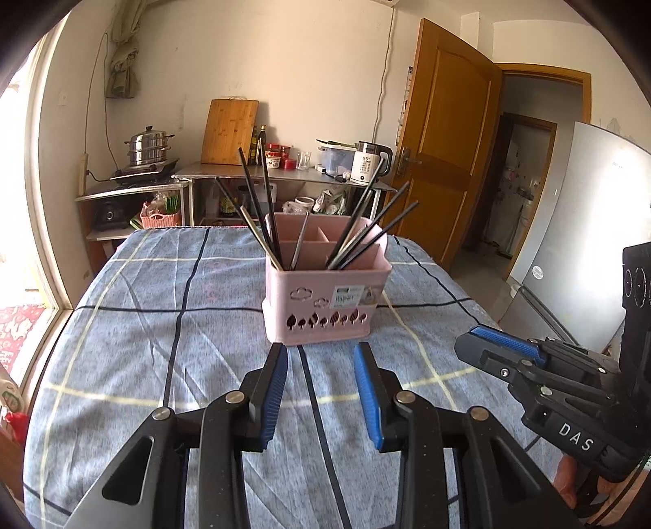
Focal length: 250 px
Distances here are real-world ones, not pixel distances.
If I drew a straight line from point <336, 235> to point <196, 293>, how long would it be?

23.2 centimetres.

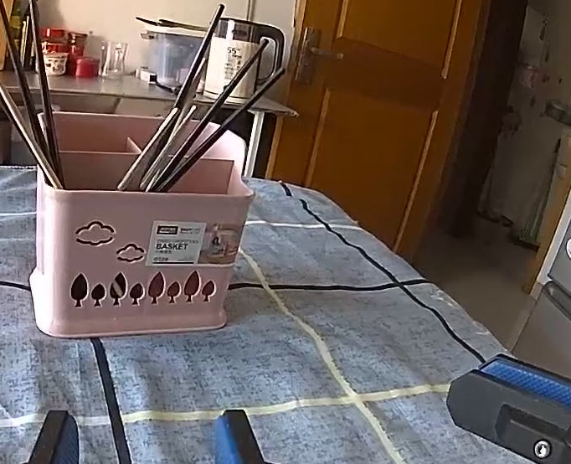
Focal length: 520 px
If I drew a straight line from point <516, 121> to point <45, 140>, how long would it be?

372.4 centimetres.

